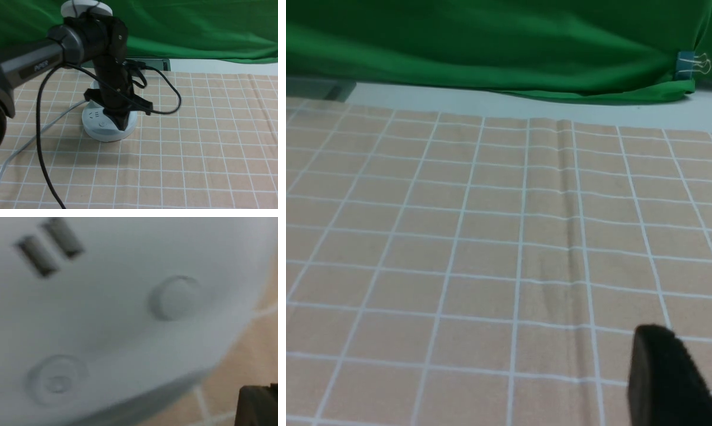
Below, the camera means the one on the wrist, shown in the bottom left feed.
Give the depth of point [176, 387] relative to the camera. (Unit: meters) Approximately 0.132m
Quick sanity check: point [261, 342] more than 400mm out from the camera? No
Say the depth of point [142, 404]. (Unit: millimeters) Approximately 131mm
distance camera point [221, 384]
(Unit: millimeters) Approximately 162mm
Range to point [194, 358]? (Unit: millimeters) Approximately 129mm
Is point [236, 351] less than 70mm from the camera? No
